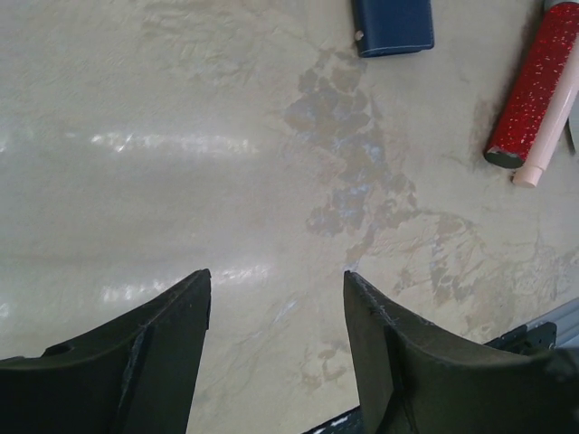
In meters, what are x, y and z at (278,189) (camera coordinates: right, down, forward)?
(-0.013, -0.022, 0.259)

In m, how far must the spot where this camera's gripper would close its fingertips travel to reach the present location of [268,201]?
0.115

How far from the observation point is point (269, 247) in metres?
0.262

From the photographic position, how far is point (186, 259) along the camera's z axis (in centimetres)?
23.1

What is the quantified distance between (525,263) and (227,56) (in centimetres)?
46.0

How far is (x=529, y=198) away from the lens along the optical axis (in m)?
0.454

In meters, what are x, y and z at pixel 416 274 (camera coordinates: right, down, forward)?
(0.122, 0.055, 0.355)

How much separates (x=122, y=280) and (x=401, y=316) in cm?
17.8

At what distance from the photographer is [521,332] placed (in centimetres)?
48.6

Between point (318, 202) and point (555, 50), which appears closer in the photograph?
point (318, 202)

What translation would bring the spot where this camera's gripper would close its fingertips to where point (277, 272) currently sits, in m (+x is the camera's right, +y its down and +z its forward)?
(-0.006, 0.016, 0.120)

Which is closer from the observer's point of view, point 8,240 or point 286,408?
point 8,240

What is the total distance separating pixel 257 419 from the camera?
0.278m

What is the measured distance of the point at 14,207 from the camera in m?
0.180

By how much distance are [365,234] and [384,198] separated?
0.038 m

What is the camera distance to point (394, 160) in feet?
1.040

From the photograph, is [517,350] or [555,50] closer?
[555,50]

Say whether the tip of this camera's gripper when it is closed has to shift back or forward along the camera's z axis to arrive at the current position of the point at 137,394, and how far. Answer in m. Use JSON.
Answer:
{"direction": "back", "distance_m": 0.071}

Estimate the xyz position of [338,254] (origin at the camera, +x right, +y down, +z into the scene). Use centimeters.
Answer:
(3.7, 2.9, 29.8)

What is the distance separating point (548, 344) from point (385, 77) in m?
0.473

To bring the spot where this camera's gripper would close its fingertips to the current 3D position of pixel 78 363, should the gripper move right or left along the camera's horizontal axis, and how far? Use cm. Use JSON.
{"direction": "left", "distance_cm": 2.8}

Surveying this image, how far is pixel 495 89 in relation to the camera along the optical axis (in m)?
0.382

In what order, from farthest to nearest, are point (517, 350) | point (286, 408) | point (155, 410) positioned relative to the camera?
point (517, 350), point (286, 408), point (155, 410)

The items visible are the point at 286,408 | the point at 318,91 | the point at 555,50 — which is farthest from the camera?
the point at 555,50

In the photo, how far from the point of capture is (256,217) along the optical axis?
253mm

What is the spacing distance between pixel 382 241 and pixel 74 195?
9.52 inches
